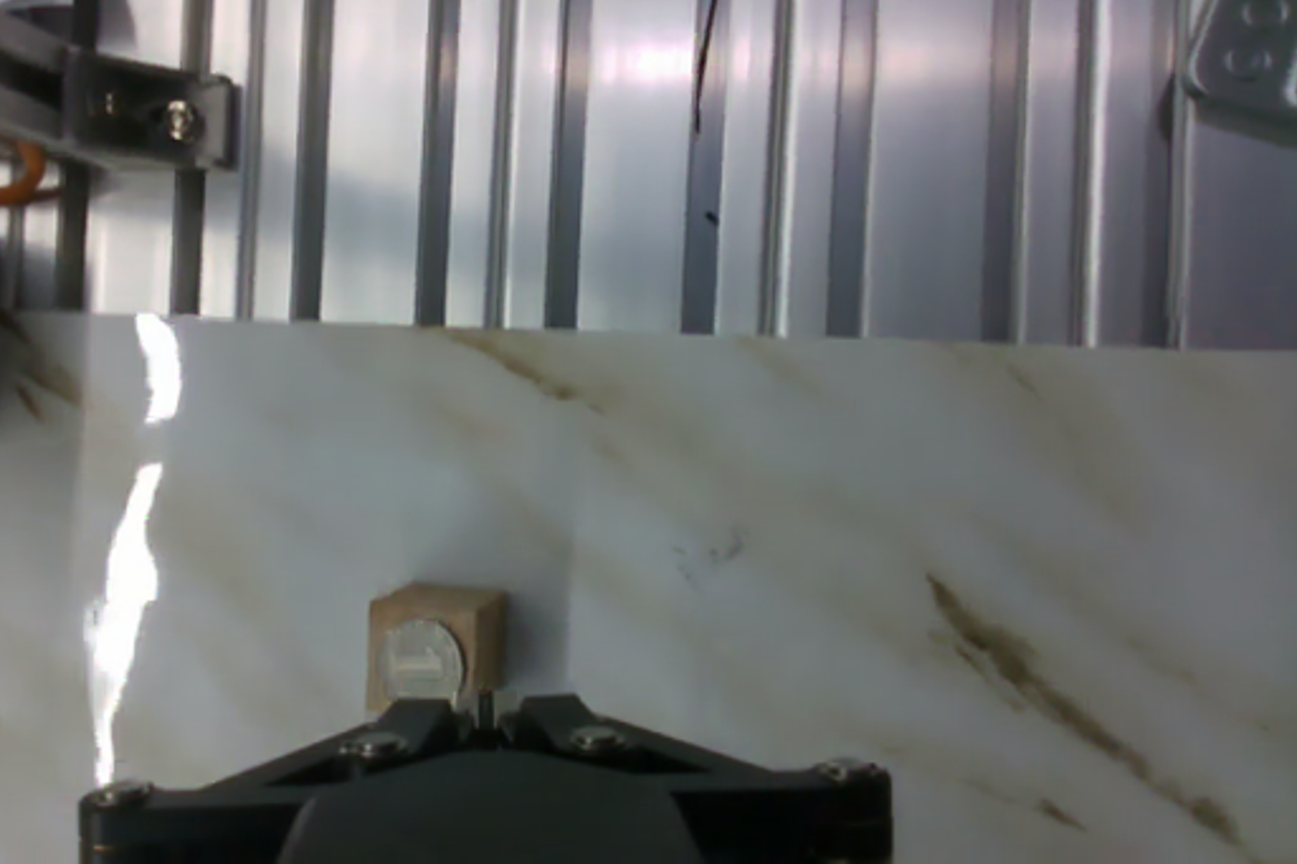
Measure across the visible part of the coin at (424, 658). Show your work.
Real size ~ 2.3 cm
Opposite edges: (378, 661), (461, 657)
Size in the image = sqrt((461 - 378)**2 + (661 - 657)**2) = 83 px
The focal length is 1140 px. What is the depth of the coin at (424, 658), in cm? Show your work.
Depth = focal length * real size / size in the image = 1140 * 2.3 / 83 = 31.6 cm
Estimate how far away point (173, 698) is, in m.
0.36
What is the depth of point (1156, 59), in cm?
30.7
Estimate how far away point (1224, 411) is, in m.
0.30
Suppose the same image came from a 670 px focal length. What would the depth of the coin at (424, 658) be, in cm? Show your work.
Depth = focal length * real size / size in the image = 670 * 2.3 / 83 = 18.6 cm
